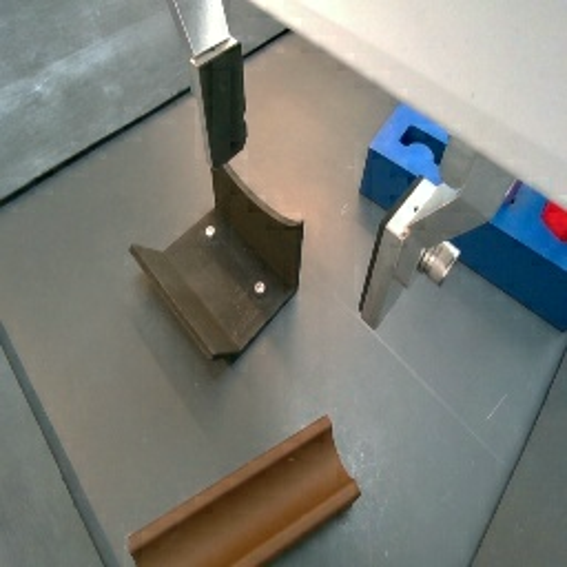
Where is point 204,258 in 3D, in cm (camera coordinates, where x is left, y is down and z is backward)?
(7.3, -1.9, -35.1)

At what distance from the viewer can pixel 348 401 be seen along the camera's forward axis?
0.966 ft

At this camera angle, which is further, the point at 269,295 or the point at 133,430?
the point at 269,295

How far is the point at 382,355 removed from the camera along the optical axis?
31.4 centimetres

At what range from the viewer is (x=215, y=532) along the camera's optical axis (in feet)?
0.759

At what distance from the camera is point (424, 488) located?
26.5 centimetres

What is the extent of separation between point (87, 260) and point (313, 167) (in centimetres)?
26.6

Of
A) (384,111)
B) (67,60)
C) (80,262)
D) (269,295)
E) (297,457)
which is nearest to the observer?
(297,457)

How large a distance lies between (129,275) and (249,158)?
0.589 feet

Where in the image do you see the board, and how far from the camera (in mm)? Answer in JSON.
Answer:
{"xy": [519, 258], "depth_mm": 321}

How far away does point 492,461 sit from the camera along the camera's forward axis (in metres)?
0.274

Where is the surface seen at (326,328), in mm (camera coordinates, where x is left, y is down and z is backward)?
(-47, 32, -326)

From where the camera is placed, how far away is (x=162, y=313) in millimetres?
329

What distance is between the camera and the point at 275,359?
1.018ft

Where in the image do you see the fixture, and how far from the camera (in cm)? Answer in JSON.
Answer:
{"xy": [218, 277], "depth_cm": 34.0}

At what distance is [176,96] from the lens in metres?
0.479

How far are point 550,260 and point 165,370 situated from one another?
0.349 metres

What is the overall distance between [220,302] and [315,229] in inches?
4.89

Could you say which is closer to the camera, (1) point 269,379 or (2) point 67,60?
(1) point 269,379
